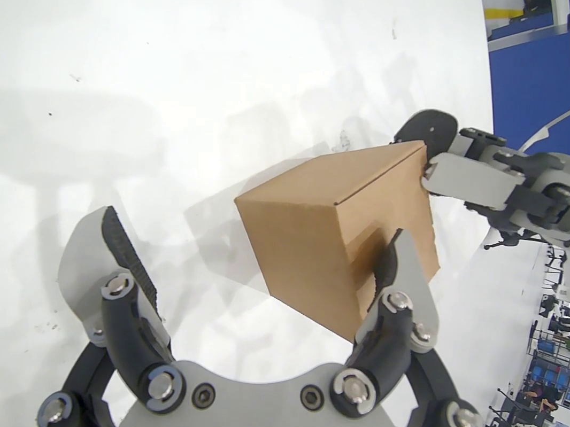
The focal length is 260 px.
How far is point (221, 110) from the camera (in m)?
0.152
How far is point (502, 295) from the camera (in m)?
3.275
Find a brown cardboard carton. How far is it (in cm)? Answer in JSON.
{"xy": [318, 224], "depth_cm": 11.2}
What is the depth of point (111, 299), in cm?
7.3
